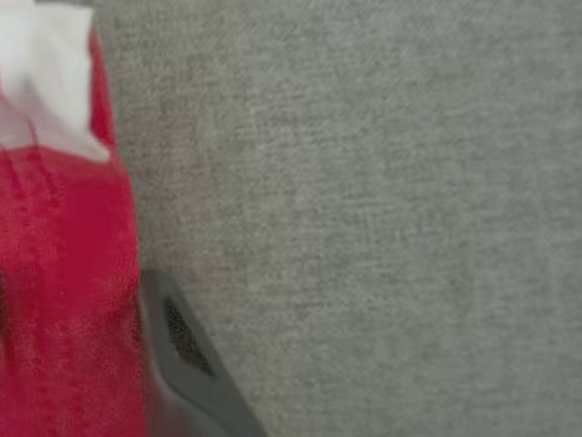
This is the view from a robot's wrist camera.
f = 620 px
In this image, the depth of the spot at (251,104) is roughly 3.9 inches.
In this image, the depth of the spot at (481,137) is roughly 4.2 inches.
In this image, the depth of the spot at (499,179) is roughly 4.2 inches.
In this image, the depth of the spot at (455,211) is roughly 4.2 inches.
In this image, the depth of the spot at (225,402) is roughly 2.9 inches.
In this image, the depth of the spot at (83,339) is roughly 3.6 inches.
